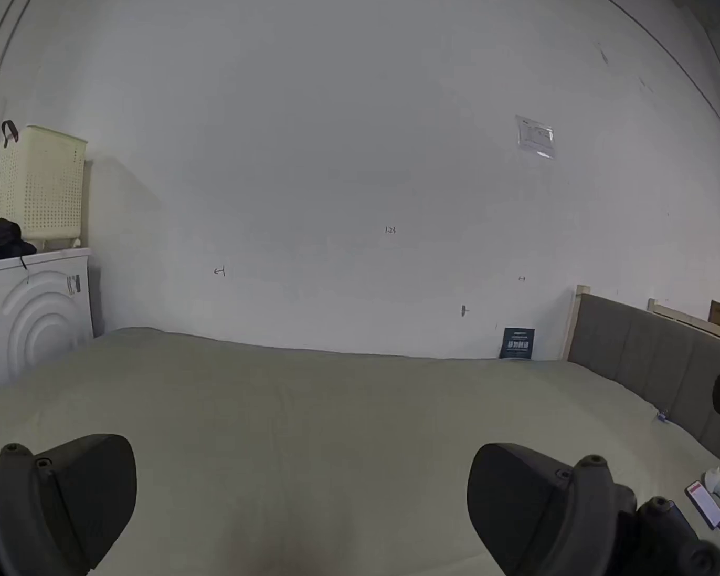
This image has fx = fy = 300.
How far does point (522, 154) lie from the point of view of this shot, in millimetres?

1122 millimetres

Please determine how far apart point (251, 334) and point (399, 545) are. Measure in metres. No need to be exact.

0.95 metres

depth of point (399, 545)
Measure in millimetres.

316 millimetres

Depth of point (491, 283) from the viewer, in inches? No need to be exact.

47 inches

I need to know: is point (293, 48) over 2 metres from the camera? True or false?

False

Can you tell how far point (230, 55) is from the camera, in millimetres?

917 millimetres

